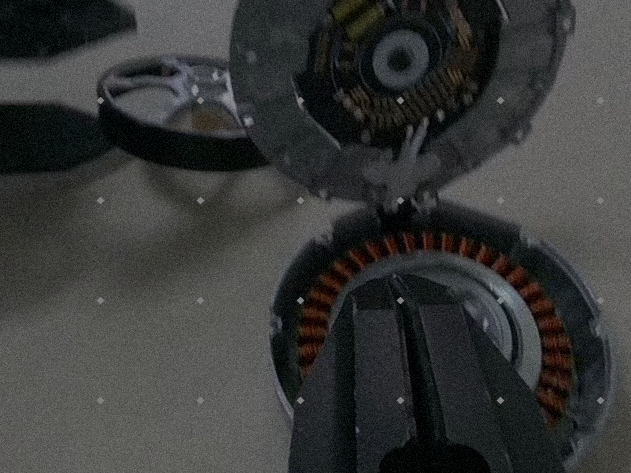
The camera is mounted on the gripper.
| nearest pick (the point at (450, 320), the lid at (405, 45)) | point at (450, 320) |
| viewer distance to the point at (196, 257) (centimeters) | 20.3 |
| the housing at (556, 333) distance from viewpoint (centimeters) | 15.0 |
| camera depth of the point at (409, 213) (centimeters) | 17.0 |
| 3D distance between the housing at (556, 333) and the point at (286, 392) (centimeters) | 7.7 |
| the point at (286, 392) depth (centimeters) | 14.0 |
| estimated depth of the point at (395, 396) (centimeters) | 6.6 |
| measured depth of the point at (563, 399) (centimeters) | 13.8 |
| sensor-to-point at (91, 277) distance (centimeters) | 19.7 |
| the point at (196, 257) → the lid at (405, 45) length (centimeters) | 10.8 |
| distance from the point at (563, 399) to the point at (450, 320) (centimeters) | 8.1 |
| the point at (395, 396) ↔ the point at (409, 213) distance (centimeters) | 10.9 |
